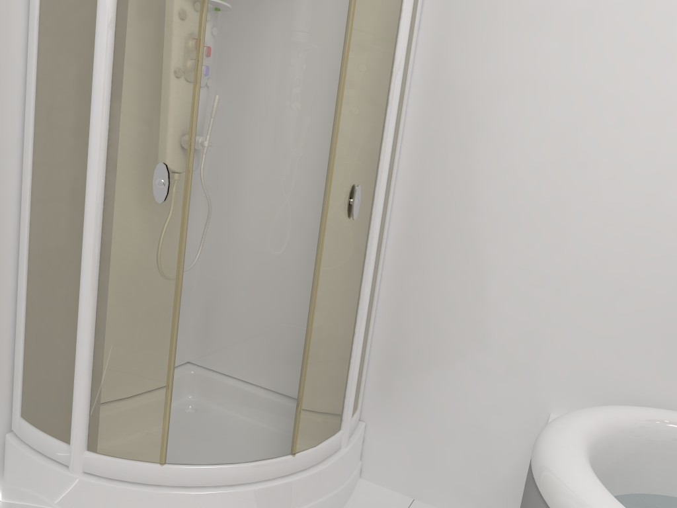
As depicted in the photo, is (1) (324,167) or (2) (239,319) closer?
(1) (324,167)

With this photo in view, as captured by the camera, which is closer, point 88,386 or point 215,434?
point 88,386

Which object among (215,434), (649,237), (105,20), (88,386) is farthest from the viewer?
(215,434)

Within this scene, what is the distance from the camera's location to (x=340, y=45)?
86.3 inches

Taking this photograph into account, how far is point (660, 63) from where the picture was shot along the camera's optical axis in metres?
1.76

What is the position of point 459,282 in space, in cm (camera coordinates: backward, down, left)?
(-210, 10, -43)

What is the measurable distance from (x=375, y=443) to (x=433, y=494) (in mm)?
284

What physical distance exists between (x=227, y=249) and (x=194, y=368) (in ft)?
1.85

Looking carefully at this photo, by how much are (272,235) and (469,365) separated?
0.93 metres

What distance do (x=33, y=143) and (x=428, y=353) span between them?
1.48m

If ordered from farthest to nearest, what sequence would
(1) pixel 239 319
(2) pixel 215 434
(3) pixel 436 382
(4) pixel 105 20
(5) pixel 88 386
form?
1. (1) pixel 239 319
2. (2) pixel 215 434
3. (3) pixel 436 382
4. (5) pixel 88 386
5. (4) pixel 105 20

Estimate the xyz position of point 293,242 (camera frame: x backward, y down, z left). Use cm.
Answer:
(-236, -5, 18)

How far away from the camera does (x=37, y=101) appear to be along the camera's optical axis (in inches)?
66.5

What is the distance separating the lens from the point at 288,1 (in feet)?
7.44

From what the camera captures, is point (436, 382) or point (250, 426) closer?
point (436, 382)

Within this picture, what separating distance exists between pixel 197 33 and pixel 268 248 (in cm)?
107

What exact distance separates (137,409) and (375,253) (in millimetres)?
882

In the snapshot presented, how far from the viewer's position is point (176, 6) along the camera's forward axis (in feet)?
4.90

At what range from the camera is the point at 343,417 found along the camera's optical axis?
206cm

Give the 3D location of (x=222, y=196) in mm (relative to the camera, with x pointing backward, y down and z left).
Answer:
(-2491, -246, 493)

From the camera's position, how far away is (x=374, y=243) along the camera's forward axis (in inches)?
77.1

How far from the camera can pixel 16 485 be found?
72.4 inches

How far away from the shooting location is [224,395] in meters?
2.53
